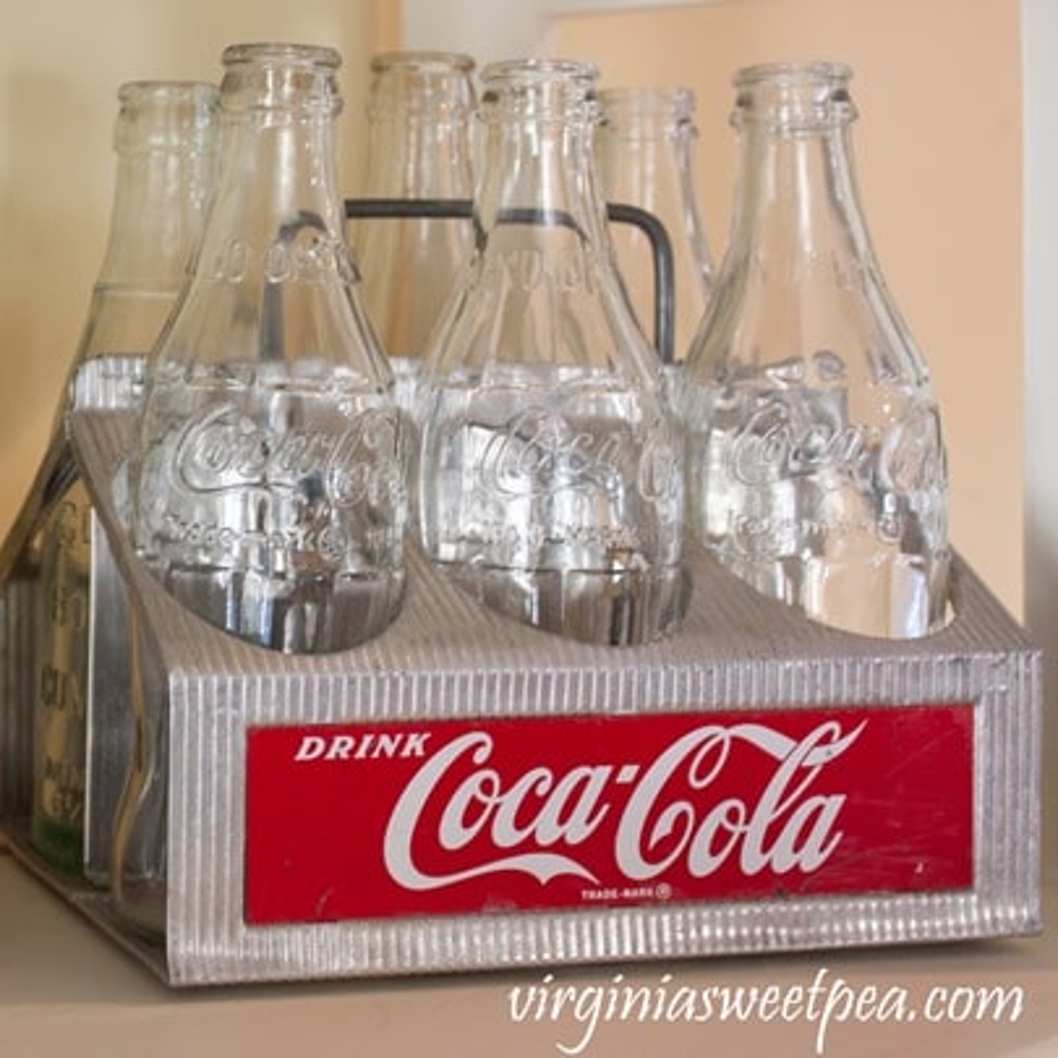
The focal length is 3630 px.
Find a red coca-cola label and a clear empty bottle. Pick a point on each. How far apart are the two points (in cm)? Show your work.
Red coca-cola label: pixel (602, 811), depth ≈ 83.4 cm
Clear empty bottle: pixel (262, 429), depth ≈ 84.2 cm
Offset across the image ≈ 11.7 cm
Depth offset = 84.2 − 83.4 = 0.8 cm
Distance = √(offset across the image² + depth offset²) = √(11.7² + 0.8²) = 11.7 cm
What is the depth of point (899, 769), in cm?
85.7
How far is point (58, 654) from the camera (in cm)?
90.3
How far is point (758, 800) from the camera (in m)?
0.845
